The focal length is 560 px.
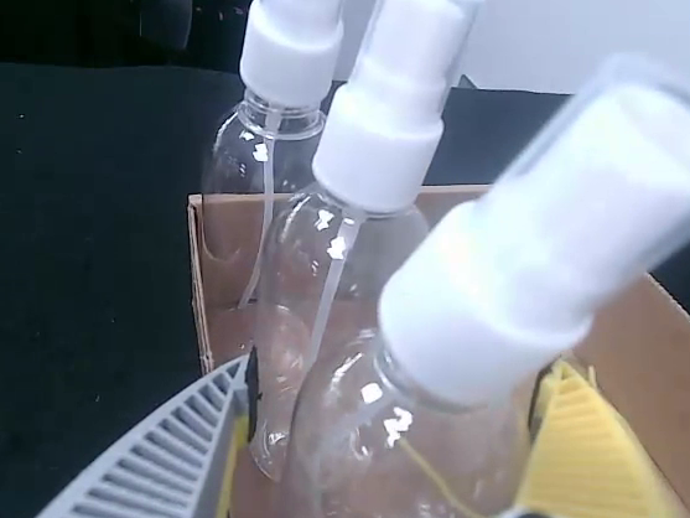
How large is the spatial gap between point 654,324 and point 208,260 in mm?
166

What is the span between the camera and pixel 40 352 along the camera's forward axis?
199 mm

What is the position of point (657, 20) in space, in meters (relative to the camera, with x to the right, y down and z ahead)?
(0.485, -0.371, 0.904)

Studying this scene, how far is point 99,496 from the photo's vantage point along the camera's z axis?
0.269 feet

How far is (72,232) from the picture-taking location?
0.811 feet

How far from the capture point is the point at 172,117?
1.097 feet

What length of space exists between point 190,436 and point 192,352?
0.12 m

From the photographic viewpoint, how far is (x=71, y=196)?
26.5cm

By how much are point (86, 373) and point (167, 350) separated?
1.15 inches

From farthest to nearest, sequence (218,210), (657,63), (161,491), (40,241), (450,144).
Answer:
(657,63) → (450,144) → (40,241) → (218,210) → (161,491)

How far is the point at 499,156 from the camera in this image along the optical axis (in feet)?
1.25

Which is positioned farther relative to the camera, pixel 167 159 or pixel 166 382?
pixel 167 159

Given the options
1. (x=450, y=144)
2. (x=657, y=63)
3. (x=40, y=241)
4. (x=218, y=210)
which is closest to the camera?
(x=218, y=210)

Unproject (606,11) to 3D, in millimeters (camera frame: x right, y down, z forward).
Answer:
(445, -421, 990)

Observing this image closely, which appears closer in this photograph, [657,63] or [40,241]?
[40,241]

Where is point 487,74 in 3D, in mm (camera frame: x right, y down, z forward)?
(321, -416, 1300)

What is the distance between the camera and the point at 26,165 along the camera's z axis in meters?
0.28

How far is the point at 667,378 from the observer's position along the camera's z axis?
0.692 ft

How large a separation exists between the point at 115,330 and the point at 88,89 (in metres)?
0.20

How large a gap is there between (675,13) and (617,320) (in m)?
0.85

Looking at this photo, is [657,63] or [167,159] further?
[657,63]

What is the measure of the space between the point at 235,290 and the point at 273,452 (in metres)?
0.07

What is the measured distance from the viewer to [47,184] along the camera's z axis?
0.881 ft
